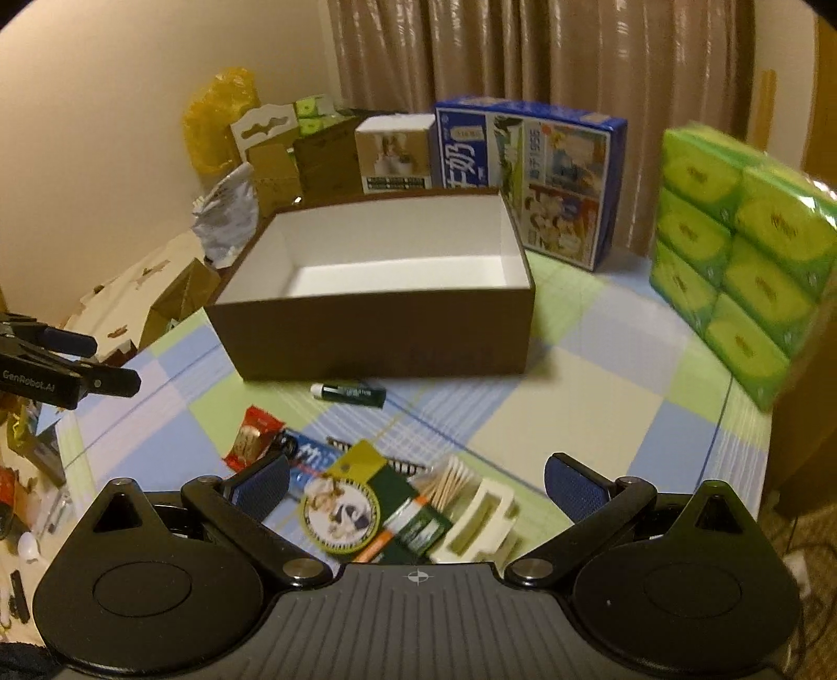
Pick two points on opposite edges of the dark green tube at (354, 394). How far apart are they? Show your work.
True size ~ 8.3 cm
Edges: (311, 389), (385, 399)
Size in pixels = sqrt((385 - 311)**2 + (399 - 389)**2) = 75 px
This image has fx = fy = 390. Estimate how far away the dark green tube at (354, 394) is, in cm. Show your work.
Distance = focal length * true size / size in pixels = 390 * 8.3 / 75 = 43.2 cm
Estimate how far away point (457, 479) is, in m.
0.32
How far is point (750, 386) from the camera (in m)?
0.34
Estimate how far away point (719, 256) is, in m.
0.34
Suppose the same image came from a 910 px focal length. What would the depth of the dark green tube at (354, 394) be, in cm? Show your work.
Distance = focal length * true size / size in pixels = 910 * 8.3 / 75 = 100.7 cm
